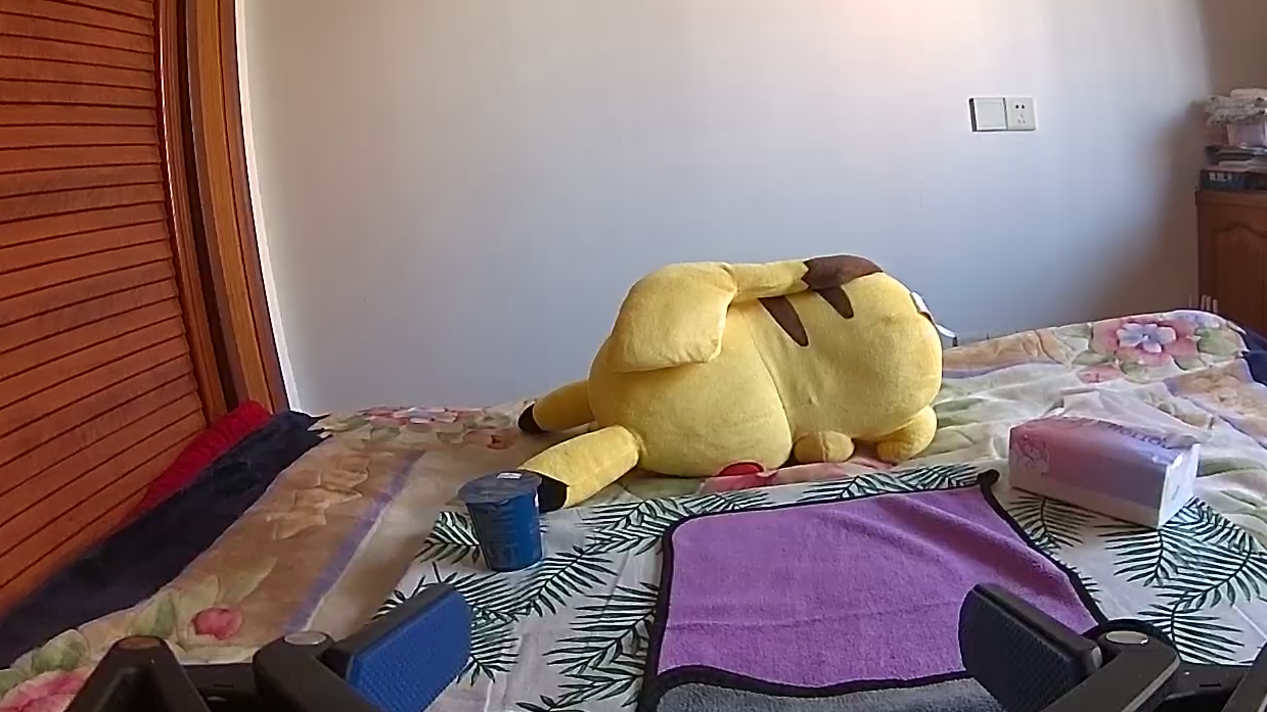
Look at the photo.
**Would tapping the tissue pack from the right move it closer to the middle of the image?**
Yes.

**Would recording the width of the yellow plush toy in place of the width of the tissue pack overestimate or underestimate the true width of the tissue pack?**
Overestimate.

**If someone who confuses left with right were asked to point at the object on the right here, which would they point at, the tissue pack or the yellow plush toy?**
The yellow plush toy.

